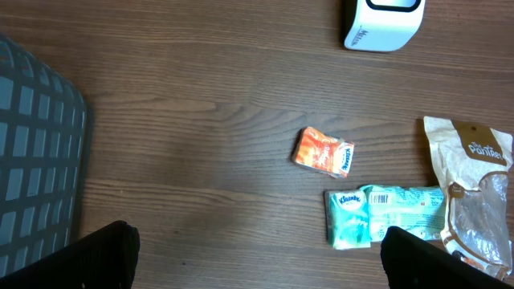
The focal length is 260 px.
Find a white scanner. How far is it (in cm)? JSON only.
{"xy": [384, 25], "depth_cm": 33.8}
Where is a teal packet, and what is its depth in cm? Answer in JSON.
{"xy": [345, 203], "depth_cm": 34.6}
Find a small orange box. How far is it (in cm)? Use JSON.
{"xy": [324, 153], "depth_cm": 34.7}
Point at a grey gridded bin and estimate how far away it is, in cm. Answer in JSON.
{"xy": [42, 101], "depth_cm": 23.9}
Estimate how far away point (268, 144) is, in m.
0.375
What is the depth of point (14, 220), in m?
0.218
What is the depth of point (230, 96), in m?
0.378
